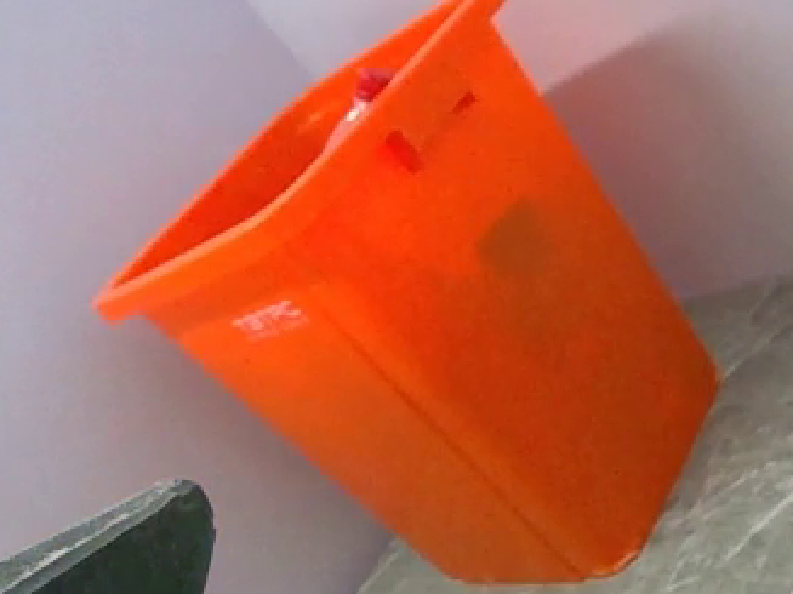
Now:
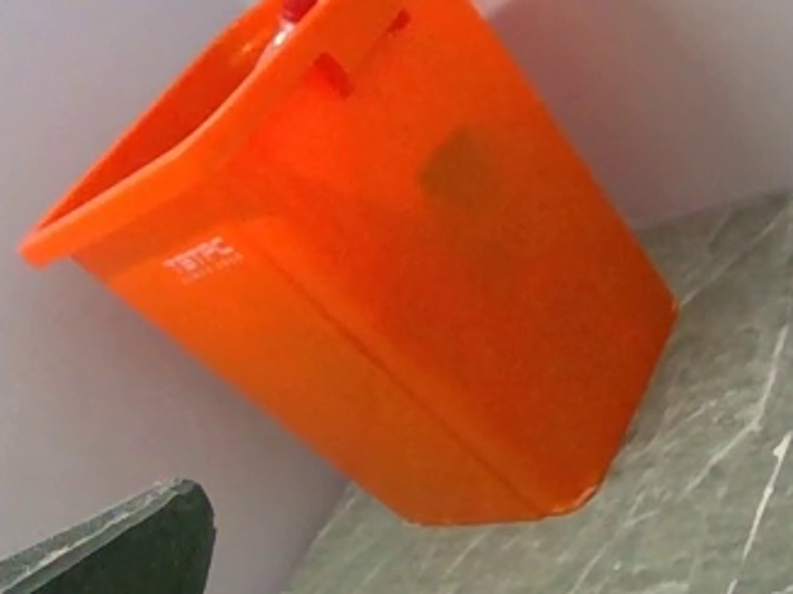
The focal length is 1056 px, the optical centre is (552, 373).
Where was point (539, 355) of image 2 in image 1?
[586, 421]
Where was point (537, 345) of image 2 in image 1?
[584, 411]
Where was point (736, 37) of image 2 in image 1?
[783, 121]
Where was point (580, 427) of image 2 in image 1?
[623, 493]
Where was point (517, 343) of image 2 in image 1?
[565, 409]
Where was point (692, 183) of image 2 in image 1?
[736, 257]
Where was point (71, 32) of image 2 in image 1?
[150, 99]
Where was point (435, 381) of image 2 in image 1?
[485, 444]
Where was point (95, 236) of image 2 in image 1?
[170, 295]
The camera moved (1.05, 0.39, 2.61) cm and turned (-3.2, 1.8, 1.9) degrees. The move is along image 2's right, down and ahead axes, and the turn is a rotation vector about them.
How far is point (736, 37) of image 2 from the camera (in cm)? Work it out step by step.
In image 1: (783, 121)
Lens distortion: small
With the camera's turn undone = (783, 121) rotated by (3.2, -1.8, -1.9) degrees = (742, 52)
Disparity in y = 52 - 37 = 15 px
Pixels from centre = 52 - 373 = -321 px
Depth = (focal length · move down - pixels from centre · move ahead) / disparity = (1056 · 0.39 - (-321) · 2.61) / 15 = (411.84 - (-837.81)) / 15 = 1249.65 / 15 = 83.3 cm
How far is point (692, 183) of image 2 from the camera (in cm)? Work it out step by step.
In image 1: (736, 257)
Lens distortion: small
With the camera's turn undone = (736, 257) rotated by (3.2, -1.8, -1.9) degrees = (698, 192)
Disparity in y = 192 - 183 = 9 px, too small to triangulate
Depth by eye ≈ 96.5 cm
